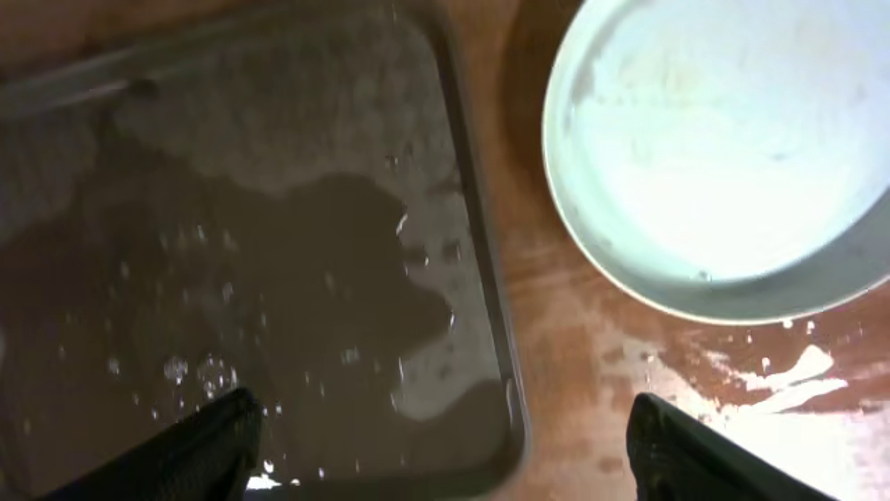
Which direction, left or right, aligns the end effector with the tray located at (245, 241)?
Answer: From what I can see, left.
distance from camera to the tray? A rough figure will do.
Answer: Somewhere near 0.28 metres.
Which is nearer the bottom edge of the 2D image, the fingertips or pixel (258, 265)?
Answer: The fingertips are nearer the bottom of the 2D image than pixel (258, 265).
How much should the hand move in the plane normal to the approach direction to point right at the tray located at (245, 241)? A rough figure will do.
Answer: Move the gripper 0.12 metres left and 0.04 metres down.
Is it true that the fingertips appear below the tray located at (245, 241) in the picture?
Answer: Yes.
